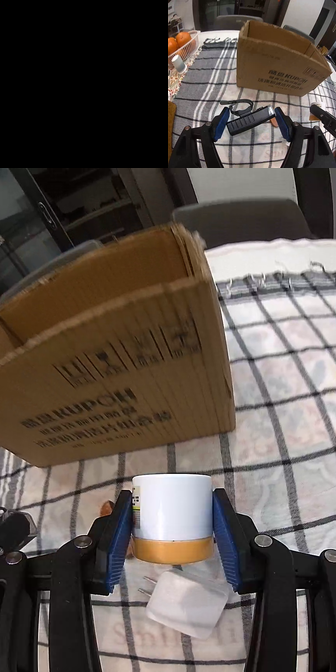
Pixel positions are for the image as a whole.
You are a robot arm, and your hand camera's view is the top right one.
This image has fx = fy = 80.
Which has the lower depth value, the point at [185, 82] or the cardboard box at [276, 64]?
cardboard box at [276, 64]
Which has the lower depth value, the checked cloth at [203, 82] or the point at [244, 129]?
point at [244, 129]
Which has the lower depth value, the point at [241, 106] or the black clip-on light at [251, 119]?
black clip-on light at [251, 119]
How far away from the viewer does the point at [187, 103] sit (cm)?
18
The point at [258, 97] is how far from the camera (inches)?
9
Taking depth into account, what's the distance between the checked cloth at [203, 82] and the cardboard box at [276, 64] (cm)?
22
